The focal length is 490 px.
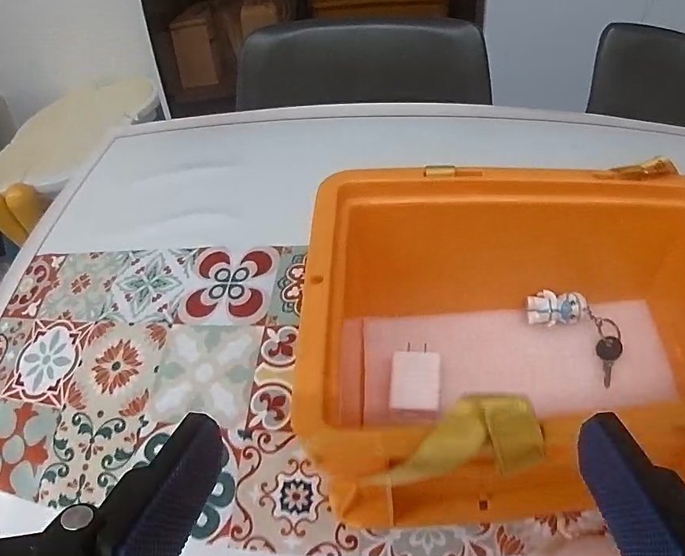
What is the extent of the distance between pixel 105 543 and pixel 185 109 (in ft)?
4.665

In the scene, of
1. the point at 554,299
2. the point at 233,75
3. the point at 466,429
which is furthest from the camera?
the point at 233,75

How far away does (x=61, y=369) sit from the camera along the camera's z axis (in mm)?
411

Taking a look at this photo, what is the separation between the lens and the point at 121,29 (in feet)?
4.495

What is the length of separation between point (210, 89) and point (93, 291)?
39.34 inches

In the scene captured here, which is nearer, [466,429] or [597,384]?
[466,429]

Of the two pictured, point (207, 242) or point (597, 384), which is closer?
point (597, 384)

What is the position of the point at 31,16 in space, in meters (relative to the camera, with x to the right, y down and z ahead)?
(-1.157, -0.933, 1.295)

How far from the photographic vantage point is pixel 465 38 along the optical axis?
62.4 cm

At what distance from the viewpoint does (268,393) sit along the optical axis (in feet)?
1.235

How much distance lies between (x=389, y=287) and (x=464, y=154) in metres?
0.283

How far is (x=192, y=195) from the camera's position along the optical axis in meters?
0.569

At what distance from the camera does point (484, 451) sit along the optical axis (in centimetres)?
18.2

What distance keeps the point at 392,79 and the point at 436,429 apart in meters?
0.598

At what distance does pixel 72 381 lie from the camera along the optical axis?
40.0 cm

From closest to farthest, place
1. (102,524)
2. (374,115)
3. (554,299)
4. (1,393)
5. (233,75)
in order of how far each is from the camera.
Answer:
1. (102,524)
2. (554,299)
3. (1,393)
4. (374,115)
5. (233,75)

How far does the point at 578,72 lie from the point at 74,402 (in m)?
1.184

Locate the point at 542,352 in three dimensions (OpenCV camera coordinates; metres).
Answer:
(0.159, 0.060, 0.360)

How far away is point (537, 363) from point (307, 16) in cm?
105.8

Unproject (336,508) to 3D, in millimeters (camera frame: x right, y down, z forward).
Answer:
(-7, 151, 292)

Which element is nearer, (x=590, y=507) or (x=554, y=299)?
(x=590, y=507)

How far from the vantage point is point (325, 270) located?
260 mm

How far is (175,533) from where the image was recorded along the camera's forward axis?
8.6 cm
